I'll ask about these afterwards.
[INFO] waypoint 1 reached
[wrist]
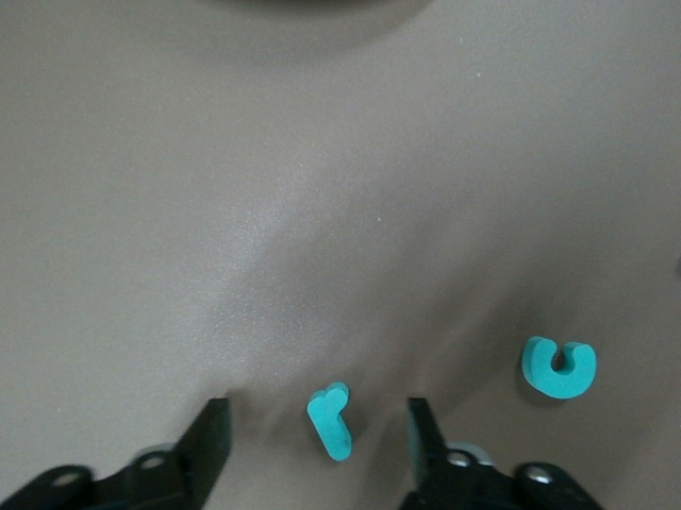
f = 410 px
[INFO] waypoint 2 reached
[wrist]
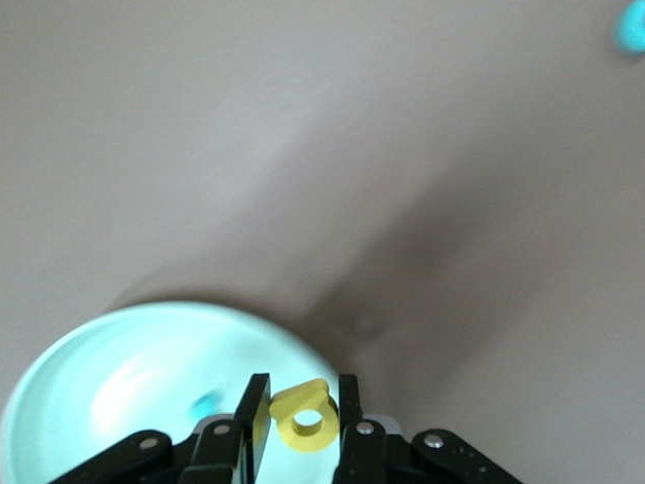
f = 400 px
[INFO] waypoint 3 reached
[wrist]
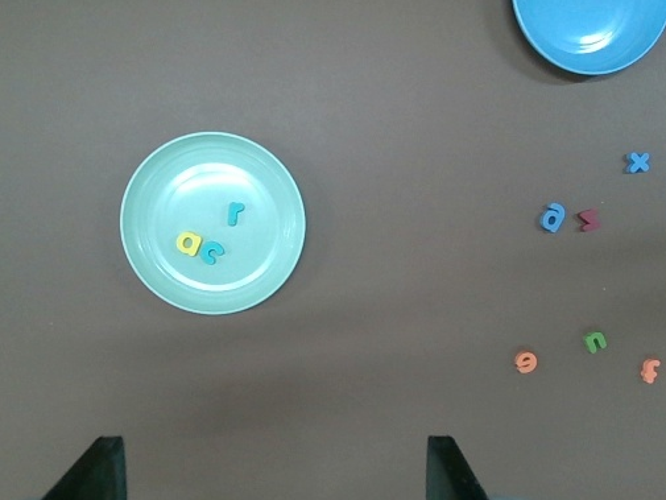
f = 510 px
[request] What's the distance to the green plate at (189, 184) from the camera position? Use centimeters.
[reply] Somewhere near 55.8 centimeters.
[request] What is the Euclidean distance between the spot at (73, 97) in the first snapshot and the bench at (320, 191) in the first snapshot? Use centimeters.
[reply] 11.0 centimeters or so.
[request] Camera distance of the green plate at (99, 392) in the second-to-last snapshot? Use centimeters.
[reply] About 22.8 centimeters.
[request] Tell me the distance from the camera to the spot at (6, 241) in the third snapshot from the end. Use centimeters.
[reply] That's 16.6 centimeters.
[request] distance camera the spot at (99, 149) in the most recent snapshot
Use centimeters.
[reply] Approximately 54.5 centimeters.
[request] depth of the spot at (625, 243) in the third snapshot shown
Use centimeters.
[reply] 65.4 centimeters or so.
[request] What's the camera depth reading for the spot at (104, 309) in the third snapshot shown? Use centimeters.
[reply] About 56.0 centimeters.
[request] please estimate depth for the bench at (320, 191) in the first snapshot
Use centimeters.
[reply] That's 16.6 centimeters.
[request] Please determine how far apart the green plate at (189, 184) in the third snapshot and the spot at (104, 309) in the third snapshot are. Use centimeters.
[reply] Best guess: 17.0 centimeters.
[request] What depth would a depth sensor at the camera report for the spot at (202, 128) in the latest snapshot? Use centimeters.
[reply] It's 56.1 centimeters away.
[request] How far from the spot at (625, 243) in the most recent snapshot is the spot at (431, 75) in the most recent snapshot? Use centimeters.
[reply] The distance is about 32.3 centimeters.
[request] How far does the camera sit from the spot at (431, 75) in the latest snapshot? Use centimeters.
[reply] Depth: 59.7 centimeters.
